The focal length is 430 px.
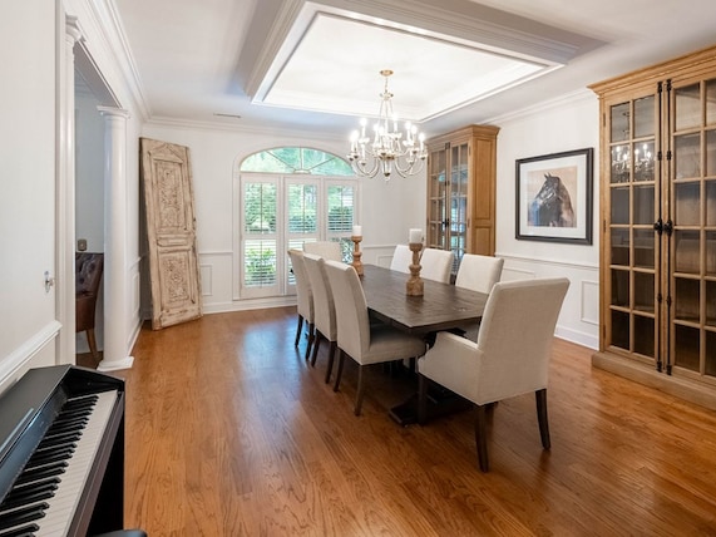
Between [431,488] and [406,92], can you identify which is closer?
[431,488]

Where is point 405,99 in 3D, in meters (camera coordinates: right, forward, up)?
(0.53, 4.70, 1.85)

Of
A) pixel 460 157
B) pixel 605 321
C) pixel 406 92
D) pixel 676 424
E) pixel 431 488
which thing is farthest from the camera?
pixel 460 157

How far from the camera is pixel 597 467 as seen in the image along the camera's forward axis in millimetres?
2169

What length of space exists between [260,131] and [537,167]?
364 centimetres

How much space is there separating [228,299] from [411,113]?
136 inches

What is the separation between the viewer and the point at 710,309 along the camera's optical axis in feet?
9.58

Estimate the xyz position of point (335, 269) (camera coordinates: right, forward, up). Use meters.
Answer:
(-0.15, 2.89, 0.00)

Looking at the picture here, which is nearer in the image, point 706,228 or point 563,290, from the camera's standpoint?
point 563,290

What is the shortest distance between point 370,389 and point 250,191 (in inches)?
148

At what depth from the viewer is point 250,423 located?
272 cm

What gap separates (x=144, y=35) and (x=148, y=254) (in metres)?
2.71

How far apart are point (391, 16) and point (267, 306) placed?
14.8 ft

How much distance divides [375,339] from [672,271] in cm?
228

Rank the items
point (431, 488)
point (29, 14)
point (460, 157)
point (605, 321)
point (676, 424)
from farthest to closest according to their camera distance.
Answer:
point (460, 157) → point (605, 321) → point (676, 424) → point (431, 488) → point (29, 14)

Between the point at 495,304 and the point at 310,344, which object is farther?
the point at 310,344

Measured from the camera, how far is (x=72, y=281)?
2.21 metres

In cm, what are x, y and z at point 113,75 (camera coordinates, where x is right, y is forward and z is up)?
(-182, 327, 143)

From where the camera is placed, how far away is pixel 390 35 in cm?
305

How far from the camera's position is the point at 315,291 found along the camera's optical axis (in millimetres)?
3560

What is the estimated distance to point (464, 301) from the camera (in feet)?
9.50

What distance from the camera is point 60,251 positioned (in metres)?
1.98

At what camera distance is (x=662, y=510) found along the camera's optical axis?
184 centimetres
